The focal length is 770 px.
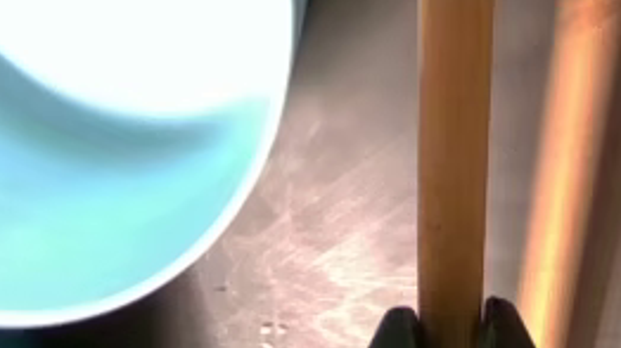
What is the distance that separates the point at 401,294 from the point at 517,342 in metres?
0.110

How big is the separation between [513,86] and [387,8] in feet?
0.106

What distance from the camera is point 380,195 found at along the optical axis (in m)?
0.182

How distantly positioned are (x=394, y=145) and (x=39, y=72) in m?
0.087

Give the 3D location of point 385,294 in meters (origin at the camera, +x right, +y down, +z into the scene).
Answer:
(0.019, 0.029, 0.190)

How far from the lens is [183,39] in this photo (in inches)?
7.09

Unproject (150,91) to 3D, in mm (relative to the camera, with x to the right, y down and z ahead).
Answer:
(-37, -20, 187)

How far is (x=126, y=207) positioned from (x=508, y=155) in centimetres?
8.5

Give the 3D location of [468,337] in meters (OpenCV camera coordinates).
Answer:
(0.017, 0.017, 0.082)

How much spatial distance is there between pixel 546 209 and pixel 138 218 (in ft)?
0.292

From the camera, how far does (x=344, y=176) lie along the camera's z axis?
0.599ft

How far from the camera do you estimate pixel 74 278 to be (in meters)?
0.161

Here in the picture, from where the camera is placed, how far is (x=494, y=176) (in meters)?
0.171

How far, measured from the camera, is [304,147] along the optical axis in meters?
0.183

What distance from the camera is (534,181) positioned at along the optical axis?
168 millimetres

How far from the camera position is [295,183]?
18.7 cm

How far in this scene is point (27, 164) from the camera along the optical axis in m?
0.189
